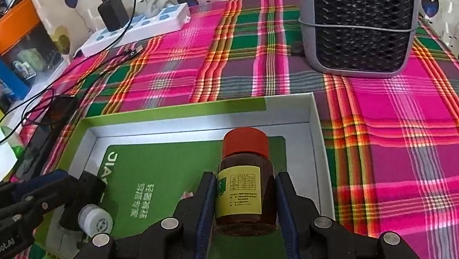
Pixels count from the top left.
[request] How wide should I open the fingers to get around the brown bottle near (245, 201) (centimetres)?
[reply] 2.8 centimetres
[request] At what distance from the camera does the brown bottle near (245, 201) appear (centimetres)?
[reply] 10.0 centimetres
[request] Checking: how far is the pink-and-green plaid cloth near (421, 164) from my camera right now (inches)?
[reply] 5.8 inches
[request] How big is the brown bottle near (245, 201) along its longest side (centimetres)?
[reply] 5.7 centimetres
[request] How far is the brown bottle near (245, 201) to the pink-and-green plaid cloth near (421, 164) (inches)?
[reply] 6.0 inches
